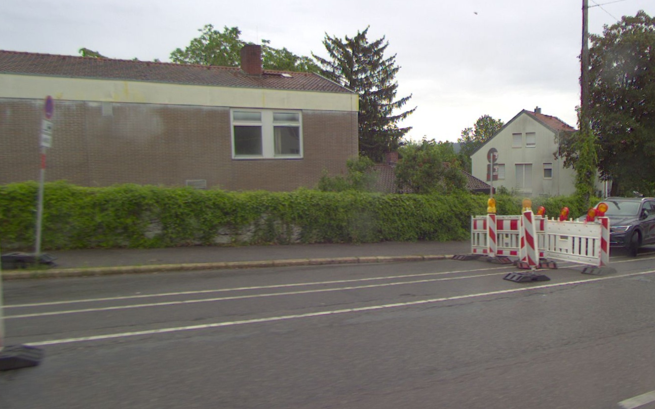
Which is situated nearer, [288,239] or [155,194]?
[155,194]

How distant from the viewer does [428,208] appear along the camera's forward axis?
14707 mm

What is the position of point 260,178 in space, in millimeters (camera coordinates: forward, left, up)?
(22146, 2911, 1112)

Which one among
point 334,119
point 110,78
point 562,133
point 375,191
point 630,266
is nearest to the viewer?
point 630,266

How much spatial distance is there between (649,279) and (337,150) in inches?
645

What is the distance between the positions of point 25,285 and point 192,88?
13.5 m

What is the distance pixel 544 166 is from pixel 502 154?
400cm

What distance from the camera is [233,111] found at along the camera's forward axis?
21.5m

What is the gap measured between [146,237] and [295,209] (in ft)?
11.9

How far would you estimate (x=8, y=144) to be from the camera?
18.5m

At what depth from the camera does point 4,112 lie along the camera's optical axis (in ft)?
60.4

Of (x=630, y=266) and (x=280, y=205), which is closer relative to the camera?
(x=630, y=266)

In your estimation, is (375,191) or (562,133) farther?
(562,133)

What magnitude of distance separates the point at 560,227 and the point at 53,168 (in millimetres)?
17563

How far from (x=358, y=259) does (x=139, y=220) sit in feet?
16.5

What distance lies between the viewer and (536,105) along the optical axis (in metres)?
46.6

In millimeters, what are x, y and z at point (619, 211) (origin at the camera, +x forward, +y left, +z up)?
(9737, -6212, -157)

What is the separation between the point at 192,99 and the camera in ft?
68.2

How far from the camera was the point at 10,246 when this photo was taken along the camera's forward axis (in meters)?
10.5

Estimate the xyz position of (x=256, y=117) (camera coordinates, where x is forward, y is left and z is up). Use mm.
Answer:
(22009, 3084, 3730)

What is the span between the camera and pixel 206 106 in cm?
2101

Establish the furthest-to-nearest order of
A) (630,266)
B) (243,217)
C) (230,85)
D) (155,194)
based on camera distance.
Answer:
(230,85) > (243,217) > (155,194) > (630,266)

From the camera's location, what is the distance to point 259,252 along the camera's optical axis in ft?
35.3
